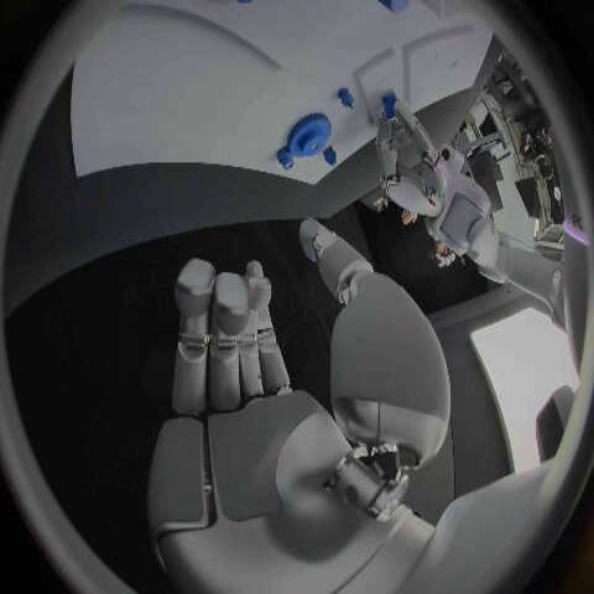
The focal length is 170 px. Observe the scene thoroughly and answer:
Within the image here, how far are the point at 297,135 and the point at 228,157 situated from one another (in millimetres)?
84

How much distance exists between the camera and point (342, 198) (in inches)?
23.52

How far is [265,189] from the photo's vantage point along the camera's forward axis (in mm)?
288

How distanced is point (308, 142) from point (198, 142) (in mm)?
124

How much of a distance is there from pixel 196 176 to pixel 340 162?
0.957 feet

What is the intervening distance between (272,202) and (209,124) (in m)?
0.257

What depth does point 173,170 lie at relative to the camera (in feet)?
0.431

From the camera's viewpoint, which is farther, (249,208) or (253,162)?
(249,208)

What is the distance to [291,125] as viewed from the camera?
0.518 ft

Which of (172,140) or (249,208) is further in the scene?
(249,208)

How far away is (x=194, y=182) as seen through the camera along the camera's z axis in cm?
16.9

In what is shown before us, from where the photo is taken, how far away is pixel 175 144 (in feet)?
0.341

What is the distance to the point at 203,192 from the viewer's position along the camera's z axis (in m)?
0.197

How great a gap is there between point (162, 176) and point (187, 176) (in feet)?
0.101

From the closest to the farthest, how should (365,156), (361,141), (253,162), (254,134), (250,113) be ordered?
(250,113), (254,134), (253,162), (361,141), (365,156)

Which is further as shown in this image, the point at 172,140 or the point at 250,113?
the point at 250,113

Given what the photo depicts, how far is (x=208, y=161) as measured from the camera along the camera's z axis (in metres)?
0.150

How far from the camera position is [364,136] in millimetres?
231

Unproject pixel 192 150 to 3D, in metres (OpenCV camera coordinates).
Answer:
(-0.098, -0.115, 0.123)

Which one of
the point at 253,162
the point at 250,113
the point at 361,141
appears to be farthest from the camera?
the point at 361,141

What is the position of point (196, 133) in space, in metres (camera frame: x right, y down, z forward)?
(-0.087, -0.118, 0.109)

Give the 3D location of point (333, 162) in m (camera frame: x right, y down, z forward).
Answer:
(0.067, -0.175, 0.236)

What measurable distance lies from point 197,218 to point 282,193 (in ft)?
0.602
